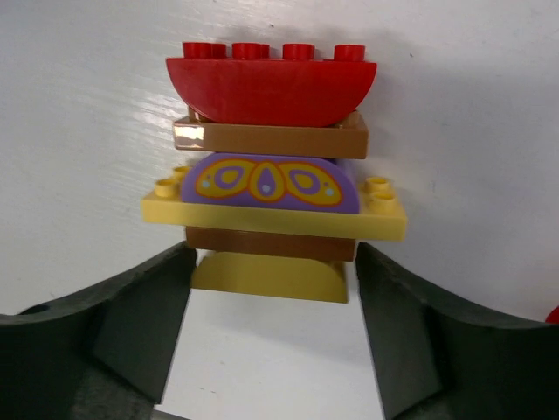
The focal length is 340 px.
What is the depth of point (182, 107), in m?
0.137
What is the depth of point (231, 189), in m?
0.115
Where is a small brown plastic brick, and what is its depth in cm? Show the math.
Location: (320, 248)
Edge pixels: (187, 238), (353, 251)
Span in the image = sqrt((353 - 187)^2 + (251 - 238)^2) = 167 px
Physical span: about 6.0 cm
Distance from the camera = focal length * physical span / span in the image = 340 * 6.0 / 167 = 12.2 cm
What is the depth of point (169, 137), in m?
0.143
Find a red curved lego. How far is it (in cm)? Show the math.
Location: (298, 91)
Edge pixels: (172, 81), (370, 87)
Span in the image = sqrt((370 - 172)^2 + (87 - 81)^2) = 198 px
Physical span: about 6.0 cm
Distance from the camera = focal length * physical span / span in the image = 340 * 6.0 / 198 = 10.3 cm
